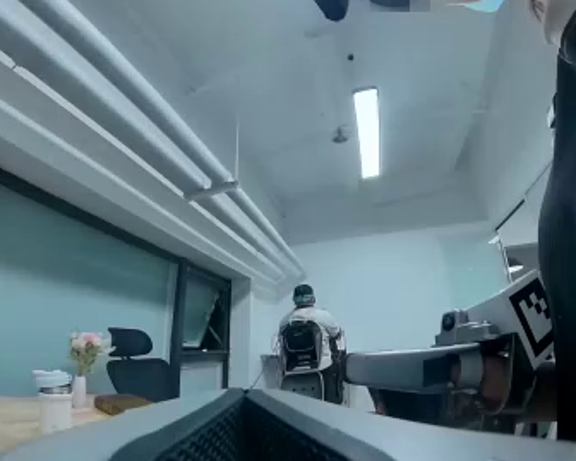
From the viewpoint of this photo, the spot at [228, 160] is 2.79 m away.
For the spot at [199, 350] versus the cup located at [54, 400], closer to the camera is the cup located at [54, 400].
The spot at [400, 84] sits 2.45 m from the camera.
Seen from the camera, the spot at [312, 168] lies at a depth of 3.49 m.
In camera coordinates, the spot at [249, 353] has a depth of 2.63 m.
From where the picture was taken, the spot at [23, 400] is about 0.52 m away.
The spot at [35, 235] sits 1.03 m from the camera.
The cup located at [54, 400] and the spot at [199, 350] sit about 2.11 m from each other.
